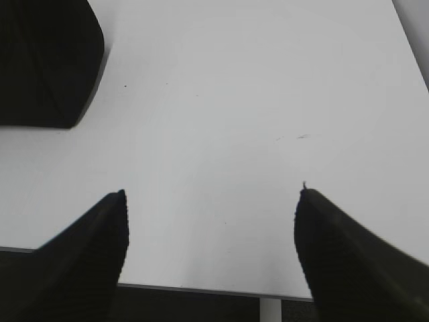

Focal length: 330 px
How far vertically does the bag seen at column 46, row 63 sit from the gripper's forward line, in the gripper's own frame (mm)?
up: 12

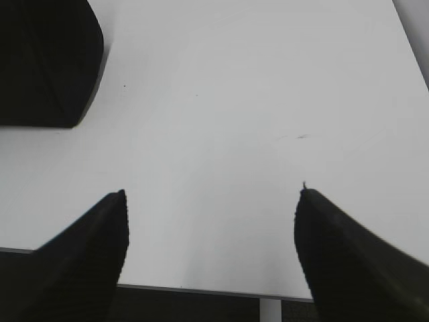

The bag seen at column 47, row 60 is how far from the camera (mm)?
338

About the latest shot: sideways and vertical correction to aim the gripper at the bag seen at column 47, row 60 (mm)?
left: 164, up: 15

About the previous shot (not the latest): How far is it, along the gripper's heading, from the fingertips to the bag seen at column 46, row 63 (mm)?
250

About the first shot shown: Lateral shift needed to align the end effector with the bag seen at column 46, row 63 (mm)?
left: 165

